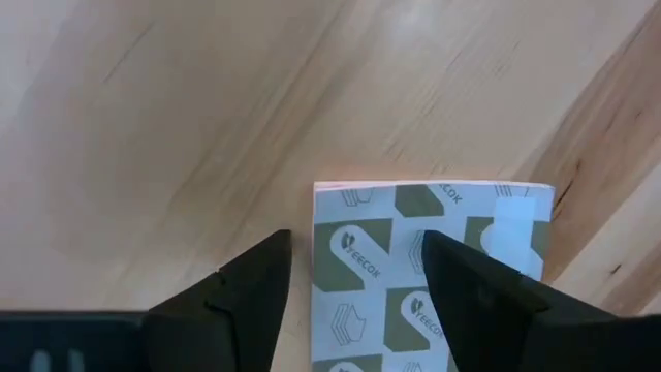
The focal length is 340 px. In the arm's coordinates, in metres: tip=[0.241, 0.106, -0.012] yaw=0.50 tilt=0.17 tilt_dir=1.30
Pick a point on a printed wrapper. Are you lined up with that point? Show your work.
Printed wrapper: at (402, 271)
Going straight down, the gripper lands at: (363, 246)
Gap right in the picture ≈ 0.014 m
Gap up in the picture ≈ -0.010 m
Picture right, in the arm's axes = (cos(yaw), sin(yaw)) = (cos(0.50), sin(0.50)) = (0.878, 0.479)
Picture up, in the arm's axes = (-sin(yaw), cos(yaw)) = (-0.479, 0.878)
Move = gap right × picture right + gap up × picture up = 0.014 × (0.878, 0.479) + (-0.010) × (-0.479, 0.878) = (0.017, -0.002) m
Goal = tip + move = (0.241, 0.106) + (0.017, -0.002) = (0.258, 0.104) m
Length of the move = √(0.017² + (-0.002)²) = 0.017 m
Lined up (within 0.02 m)? 0.017 < 0.02, so yes
